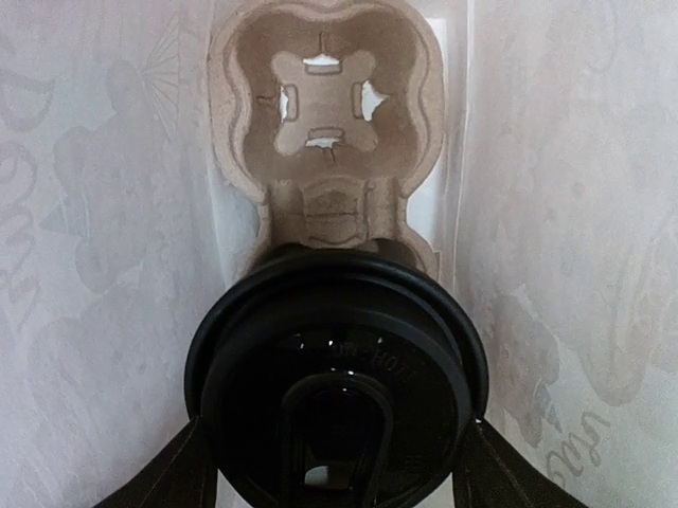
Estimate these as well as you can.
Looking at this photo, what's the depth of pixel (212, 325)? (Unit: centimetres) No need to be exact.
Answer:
9 cm
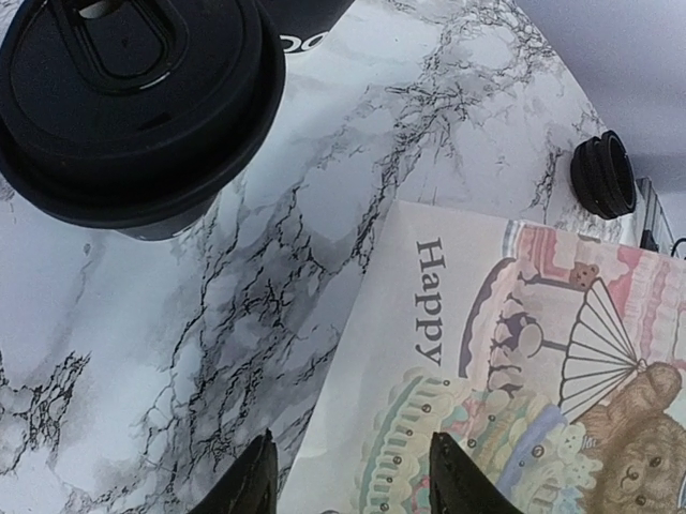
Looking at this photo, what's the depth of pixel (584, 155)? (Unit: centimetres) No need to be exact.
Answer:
30 cm
